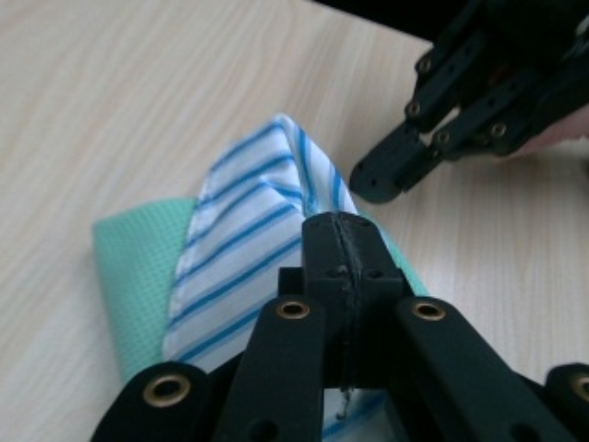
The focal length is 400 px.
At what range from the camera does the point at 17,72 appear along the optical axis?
239 millimetres

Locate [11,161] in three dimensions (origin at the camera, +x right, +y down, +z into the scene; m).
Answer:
(-0.145, -0.031, 0.206)

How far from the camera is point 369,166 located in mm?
191

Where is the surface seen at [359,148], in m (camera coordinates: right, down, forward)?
(0.042, -0.047, 0.256)

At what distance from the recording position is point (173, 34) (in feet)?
0.93

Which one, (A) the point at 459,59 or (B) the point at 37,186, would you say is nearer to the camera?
(A) the point at 459,59

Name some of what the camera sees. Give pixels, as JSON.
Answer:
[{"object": "striped cloth", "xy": [232, 267]}]

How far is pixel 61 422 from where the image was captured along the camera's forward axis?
0.490ft

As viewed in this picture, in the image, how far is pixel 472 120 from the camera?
0.558ft

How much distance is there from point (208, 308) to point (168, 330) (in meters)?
0.02

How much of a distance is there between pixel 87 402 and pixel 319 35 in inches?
11.28

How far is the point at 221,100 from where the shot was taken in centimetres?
25.7

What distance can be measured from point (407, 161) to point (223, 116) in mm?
124

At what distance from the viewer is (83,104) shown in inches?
9.26

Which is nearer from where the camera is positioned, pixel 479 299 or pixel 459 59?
pixel 459 59

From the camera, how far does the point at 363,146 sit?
257 millimetres

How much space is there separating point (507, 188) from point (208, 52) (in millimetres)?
222

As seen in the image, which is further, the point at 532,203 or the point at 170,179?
the point at 532,203
